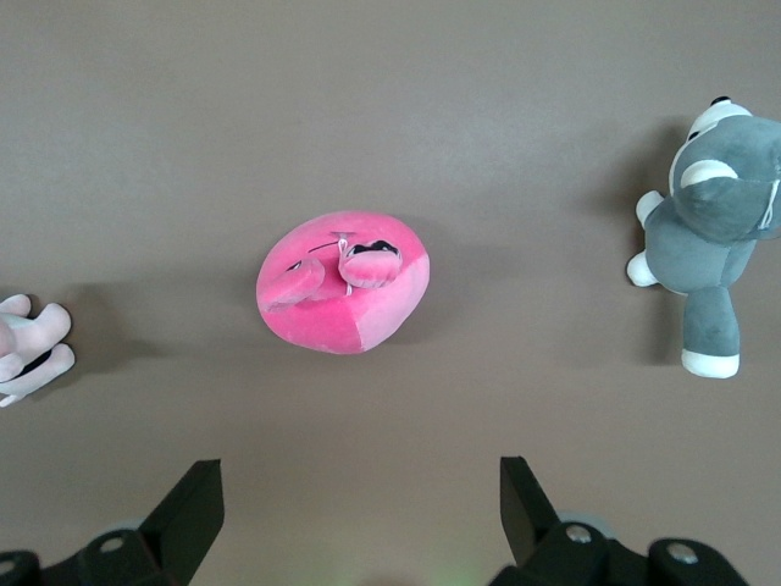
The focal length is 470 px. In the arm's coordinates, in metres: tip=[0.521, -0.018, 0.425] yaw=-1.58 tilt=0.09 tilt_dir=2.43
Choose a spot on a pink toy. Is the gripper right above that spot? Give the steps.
Pink toy: at (347, 281)
Going straight down, the gripper lands at: (397, 302)
Gap right in the picture ≈ -0.040 m
Gap up in the picture ≈ 0.026 m
Picture right, in the arm's axes = (cos(yaw), sin(yaw)) = (cos(-1.58), sin(-1.58)) = (-0.009, -1.000)
Picture up, in the arm's axes = (-sin(yaw), cos(yaw)) = (1.000, -0.009)
Move = gap right × picture right + gap up × picture up = -0.040 × (-0.009, -1.000) + 0.026 × (1.000, -0.009) = (0.026, 0.040) m
New position = tip + move = (0.521, -0.018) + (0.026, 0.040) = (0.547, 0.022) m
Length of the move = √(0.026² + 0.040²) = 0.048 m
Lined up (within 0.02 m)? 0.048 ≥ 0.02, so no
